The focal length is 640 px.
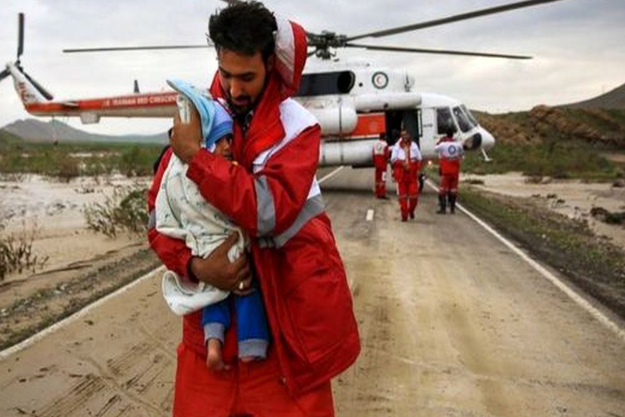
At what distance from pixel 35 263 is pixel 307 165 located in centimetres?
928

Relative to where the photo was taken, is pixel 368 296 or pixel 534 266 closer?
pixel 368 296

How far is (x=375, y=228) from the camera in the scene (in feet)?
42.4

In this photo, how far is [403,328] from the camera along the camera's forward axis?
6.27 metres

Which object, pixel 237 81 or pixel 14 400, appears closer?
pixel 237 81

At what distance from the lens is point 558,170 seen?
3430 centimetres

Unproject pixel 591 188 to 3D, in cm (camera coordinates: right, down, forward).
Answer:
(1144, -83, 2614)

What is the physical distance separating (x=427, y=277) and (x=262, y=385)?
6611mm

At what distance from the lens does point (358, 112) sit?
19.5 meters

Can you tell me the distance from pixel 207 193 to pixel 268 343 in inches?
21.7

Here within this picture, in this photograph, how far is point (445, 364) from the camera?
17.4 ft

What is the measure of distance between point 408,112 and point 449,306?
538 inches

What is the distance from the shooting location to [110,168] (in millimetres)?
36248

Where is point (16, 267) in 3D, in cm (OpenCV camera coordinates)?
(-451, 90, 983)

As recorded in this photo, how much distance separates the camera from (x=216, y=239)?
207 centimetres

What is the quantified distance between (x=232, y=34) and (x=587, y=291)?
719cm

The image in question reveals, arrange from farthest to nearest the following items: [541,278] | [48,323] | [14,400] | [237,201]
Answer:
[541,278], [48,323], [14,400], [237,201]

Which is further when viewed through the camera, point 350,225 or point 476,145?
point 476,145

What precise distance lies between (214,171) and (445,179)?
1425 centimetres

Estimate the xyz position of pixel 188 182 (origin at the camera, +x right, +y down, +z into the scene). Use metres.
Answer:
(-0.40, -0.08, 2.06)

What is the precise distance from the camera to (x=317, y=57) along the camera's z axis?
18458 millimetres

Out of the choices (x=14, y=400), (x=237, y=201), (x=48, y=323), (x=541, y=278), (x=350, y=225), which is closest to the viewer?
(x=237, y=201)

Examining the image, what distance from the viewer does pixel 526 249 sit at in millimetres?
10946
